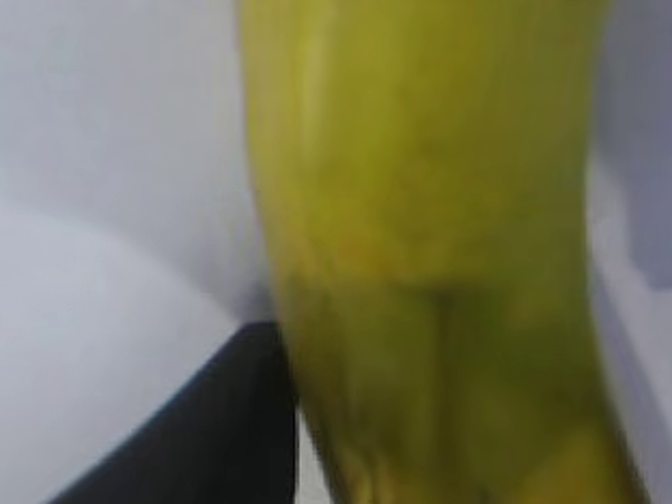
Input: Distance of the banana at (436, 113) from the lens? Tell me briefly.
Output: In camera coordinates, the banana at (436, 113) has a depth of 8.9 centimeters.
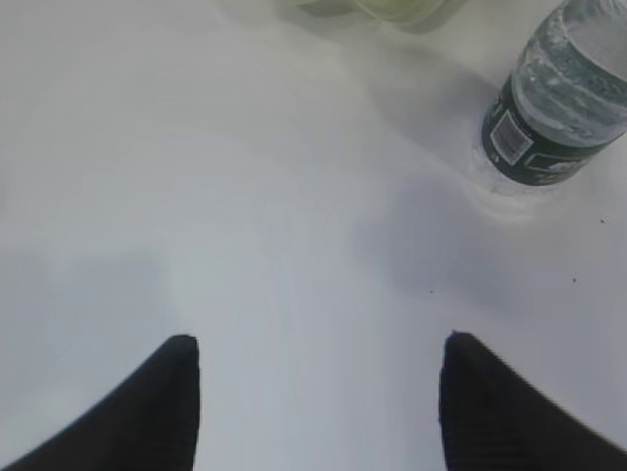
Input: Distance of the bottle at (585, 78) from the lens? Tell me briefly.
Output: In camera coordinates, the bottle at (585, 78) has a depth of 23.7 centimeters.
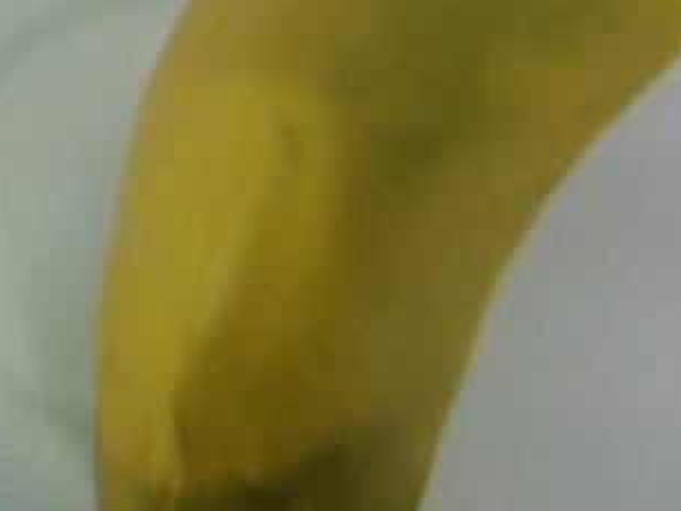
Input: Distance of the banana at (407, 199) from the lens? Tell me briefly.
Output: In camera coordinates, the banana at (407, 199) has a depth of 8.9 centimeters.
